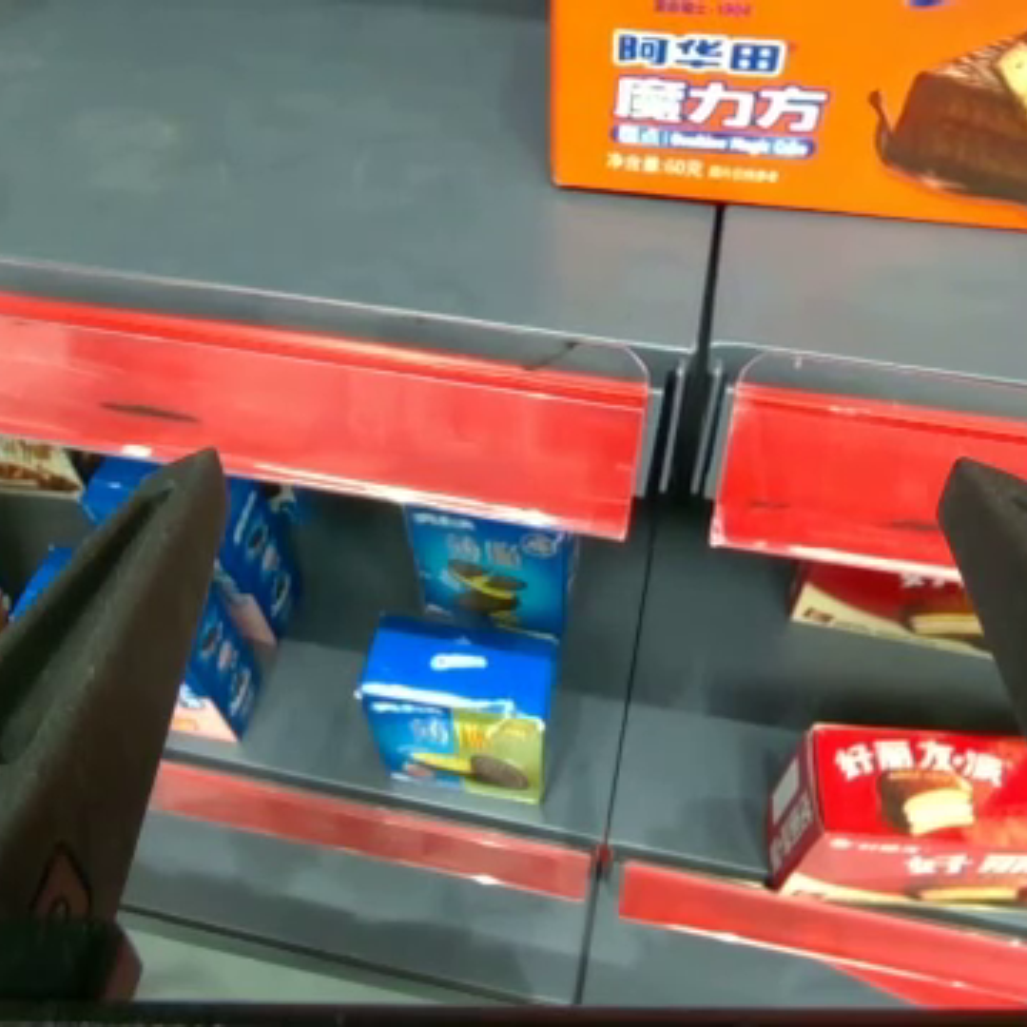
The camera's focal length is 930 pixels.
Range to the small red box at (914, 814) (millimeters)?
It's 451 mm away.
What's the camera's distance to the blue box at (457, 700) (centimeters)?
I'd say 47.6 cm.
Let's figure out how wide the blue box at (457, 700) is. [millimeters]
Somewhere near 98 mm.
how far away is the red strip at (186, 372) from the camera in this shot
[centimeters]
About 23.9 cm.
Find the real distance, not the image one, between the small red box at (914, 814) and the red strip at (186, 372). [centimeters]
Approximately 39.5 cm.
